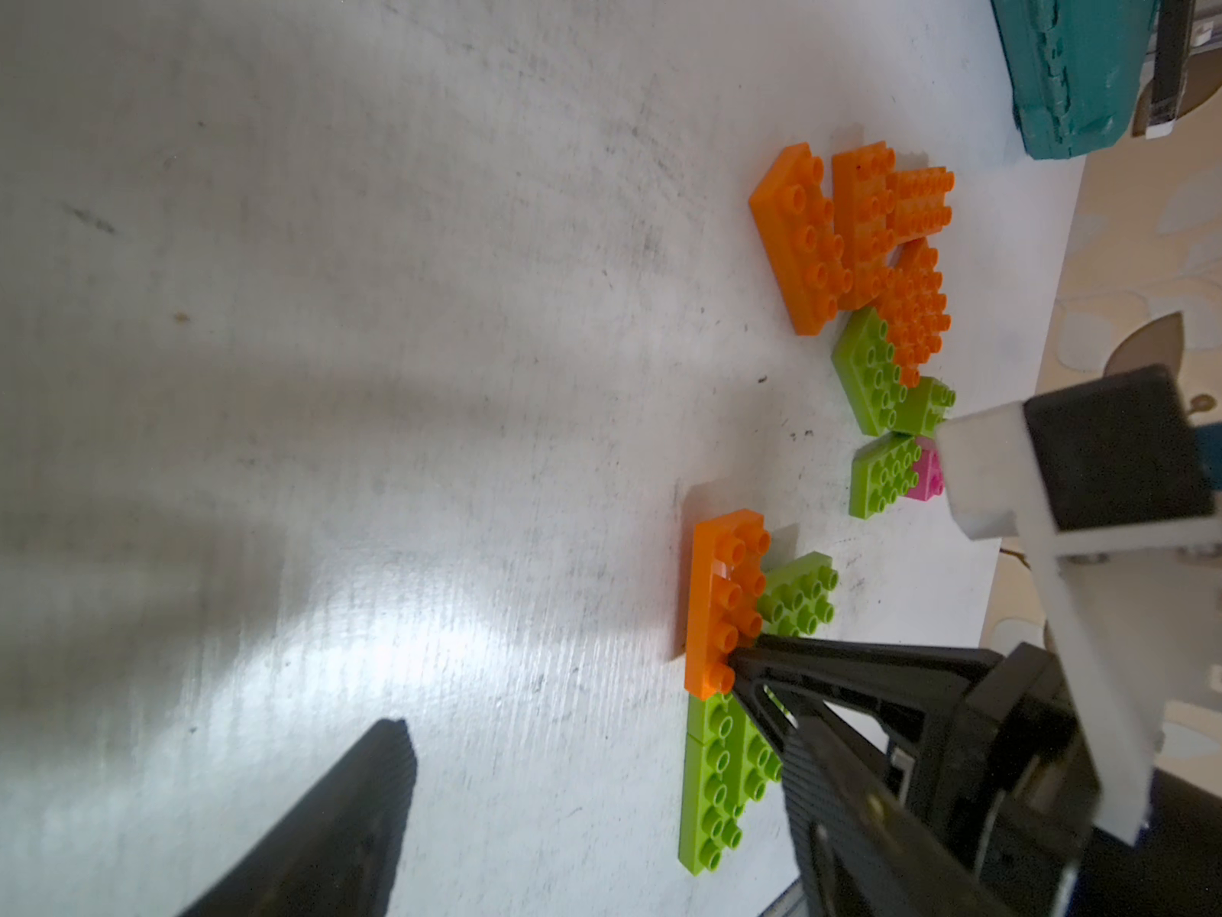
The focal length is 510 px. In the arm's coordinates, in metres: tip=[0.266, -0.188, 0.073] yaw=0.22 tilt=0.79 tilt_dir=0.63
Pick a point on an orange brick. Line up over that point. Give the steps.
Orange brick: pixel (732, 539)
Going straight down, the gripper lands at: (450, 625)
Gap right in the picture ≈ 0.099 m
Gap up in the picture ≈ 0.004 m
Picture right, in the arm's axes = (cos(yaw), sin(yaw)) = (cos(0.22), sin(0.22)) = (0.976, 0.218)
Picture up, in the arm's axes = (-sin(yaw), cos(yaw)) = (-0.218, 0.976)
Move = gap right × picture right + gap up × picture up = 0.099 × (0.976, 0.218) + 0.004 × (-0.218, 0.976) = (0.096, 0.025) m
Goal = tip + move = (0.266, -0.188) + (0.096, 0.025) = (0.362, -0.163) m
Length of the move = √(0.096² + 0.025²) = 0.099 m
Lined up to begin with (within 0.02 m)? 0.099 ≥ 0.02, so no
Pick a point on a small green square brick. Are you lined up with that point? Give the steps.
Small green square brick: pixel (870, 374)
Going straight down, the gripper lands at: (450, 625)
Gap right in the picture ≈ 0.216 m
Gap up in the picture ≈ 0.058 m
Picture right, in the arm's axes = (cos(yaw), sin(yaw)) = (cos(0.22), sin(0.22)) = (0.976, 0.218)
Picture up, in the arm's axes = (-sin(yaw), cos(yaw)) = (-0.218, 0.976)
Move = gap right × picture right + gap up × picture up = 0.216 × (0.976, 0.218) + 0.058 × (-0.218, 0.976) = (0.198, 0.104) m
Goal = tip + move = (0.266, -0.188) + (0.198, 0.104) = (0.464, -0.084) m
Length of the move = √(0.198² + 0.104²) = 0.224 m
Lined up (within 0.02 m)? 0.224 ≥ 0.02, so no
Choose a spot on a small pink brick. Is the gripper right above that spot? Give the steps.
Small pink brick: pixel (926, 482)
Going straight down, the gripper lands at: (450, 625)
Gap right in the picture ≈ 0.299 m
Gap up in the picture ≈ -0.005 m (as if seen from straight overhead; perspective puts the point's pixel above the landing spot)
Picture right, in the arm's axes = (cos(yaw), sin(yaw)) = (cos(0.22), sin(0.22)) = (0.976, 0.218)
Picture up, in the arm's axes = (-sin(yaw), cos(yaw)) = (-0.218, 0.976)
Move = gap right × picture right + gap up × picture up = 0.299 × (0.976, 0.218) + (-0.005) × (-0.218, 0.976) = (0.293, 0.060) m
Goal = tip + move = (0.266, -0.188) + (0.293, 0.060) = (0.559, -0.128) m
Length of the move = √(0.293² + 0.060²) = 0.299 m
Lined up (within 0.02 m)? 0.299 ≥ 0.02, so no
